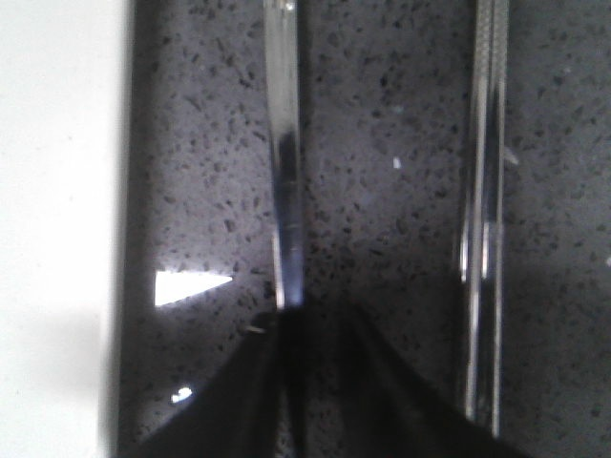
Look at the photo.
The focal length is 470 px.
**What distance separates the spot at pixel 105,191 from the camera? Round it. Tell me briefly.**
12cm.

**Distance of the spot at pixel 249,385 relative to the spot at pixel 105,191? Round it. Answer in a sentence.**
It's about 7cm.

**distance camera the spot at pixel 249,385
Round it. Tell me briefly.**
8cm.

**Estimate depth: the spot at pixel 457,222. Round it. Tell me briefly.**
Roughly 12cm from the viewpoint.

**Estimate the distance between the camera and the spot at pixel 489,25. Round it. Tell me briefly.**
12cm.

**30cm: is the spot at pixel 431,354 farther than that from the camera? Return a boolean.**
False

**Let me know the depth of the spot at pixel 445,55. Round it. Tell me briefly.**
About 12cm from the camera.

